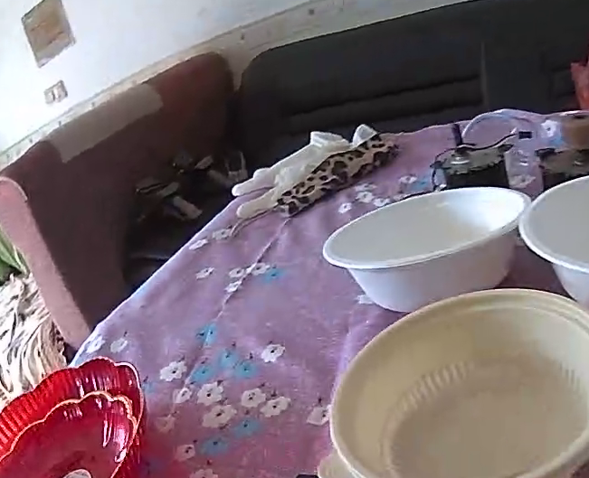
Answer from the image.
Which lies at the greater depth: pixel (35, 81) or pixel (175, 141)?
pixel (35, 81)
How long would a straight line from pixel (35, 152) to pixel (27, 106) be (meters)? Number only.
1.58
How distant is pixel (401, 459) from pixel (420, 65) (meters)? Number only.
1.44
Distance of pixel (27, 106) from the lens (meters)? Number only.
2.71
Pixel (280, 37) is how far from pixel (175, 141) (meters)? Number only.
0.55
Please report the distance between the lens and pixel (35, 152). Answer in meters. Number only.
1.41
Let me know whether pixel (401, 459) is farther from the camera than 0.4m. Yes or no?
no
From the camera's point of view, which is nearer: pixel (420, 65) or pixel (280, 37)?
pixel (420, 65)
